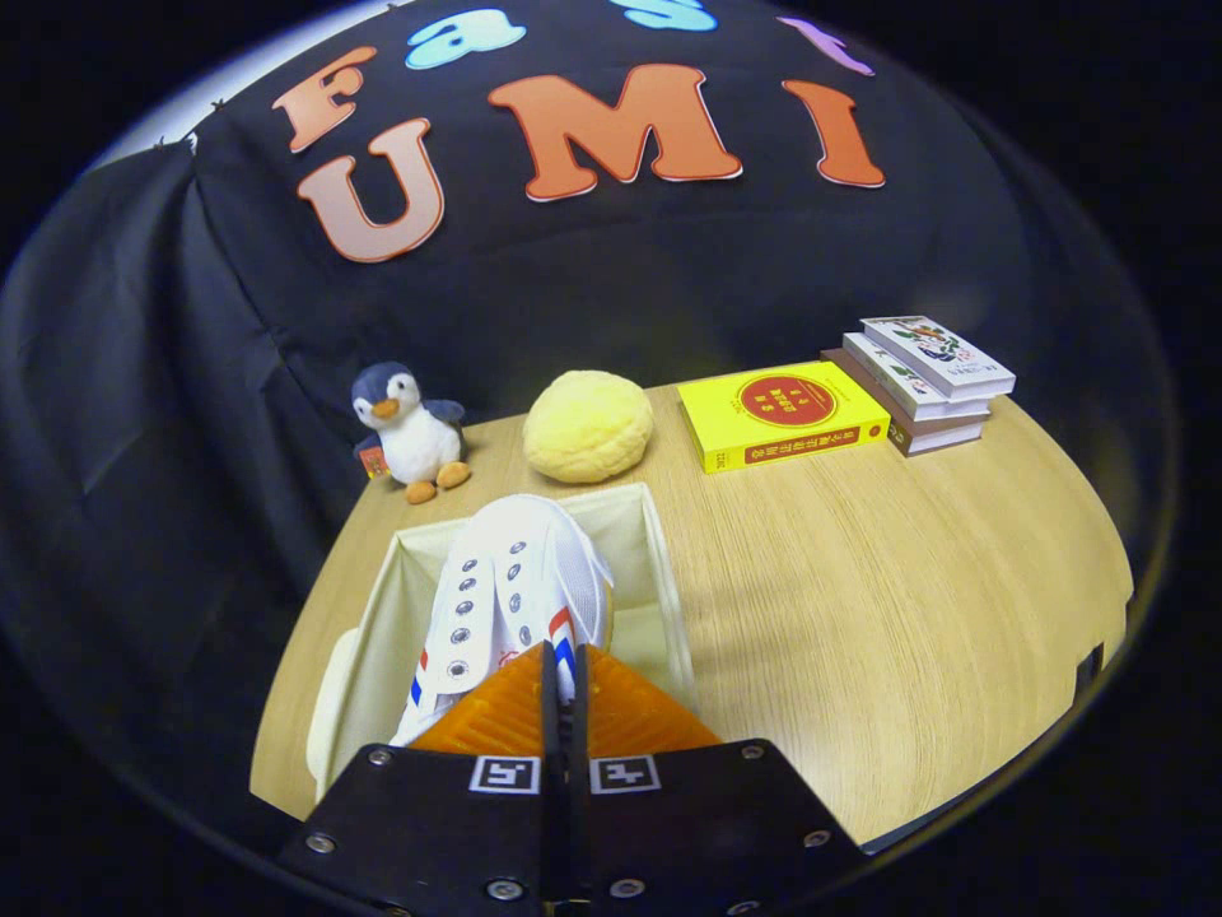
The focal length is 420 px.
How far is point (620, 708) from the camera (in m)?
0.096
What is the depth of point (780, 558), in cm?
36.4
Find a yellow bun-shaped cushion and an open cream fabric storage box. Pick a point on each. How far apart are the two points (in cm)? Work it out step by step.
Yellow bun-shaped cushion: pixel (587, 426), depth ≈ 47.4 cm
Open cream fabric storage box: pixel (671, 599), depth ≈ 18.7 cm
Difference across the image ≈ 13.4 cm
Depth difference = 47.4 − 18.7 = 28.7 cm
Straight-line distance = √(difference across the image² + depth difference²) = √(13.4² + 28.7²) = 31.7 cm
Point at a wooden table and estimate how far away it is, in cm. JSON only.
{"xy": [881, 611], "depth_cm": 27.4}
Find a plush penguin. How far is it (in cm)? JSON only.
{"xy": [407, 431], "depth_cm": 55.7}
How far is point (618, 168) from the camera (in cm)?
49.2
